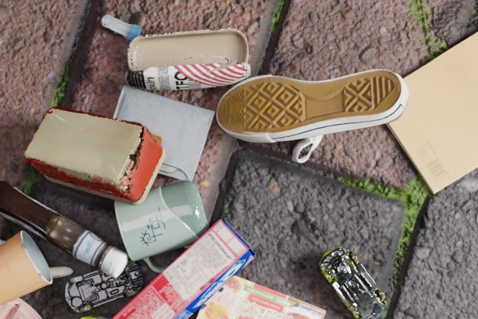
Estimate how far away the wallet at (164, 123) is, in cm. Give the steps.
Edges: (113, 116), (205, 143)
Actual span ~ 12.9 cm
Apparent span = sqrt((205 - 113)**2 + (143 - 116)**2) = 96 px
Focal length ~ 680 px
Depth = focal length * actual span / apparent span = 680 * 12.9 / 96 = 91.4 cm
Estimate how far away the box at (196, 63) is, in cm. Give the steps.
Edges: (128, 64), (248, 56)
Actual span ~ 15.8 cm
Apparent span = sqrt((248 - 128)**2 + (64 - 56)**2) = 120 px
Depth = focal length * actual span / apparent span = 680 * 15.8 / 120 = 89.5 cm
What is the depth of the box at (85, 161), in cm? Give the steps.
Edges: (33, 135), (159, 171)
Actual span ~ 16.4 cm
Apparent span = sqrt((159 - 33)**2 + (171 - 135)**2) = 131 px
Depth = focal length * actual span / apparent span = 680 * 16.4 / 131 = 85.1 cm
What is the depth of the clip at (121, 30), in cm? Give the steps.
Edges: (100, 19), (141, 34)
Actual span ~ 5.9 cm
Apparent span = sqrt((141 - 100)**2 + (34 - 19)**2) = 44 px
Depth = focal length * actual span / apparent span = 680 * 5.9 / 44 = 91.2 cm
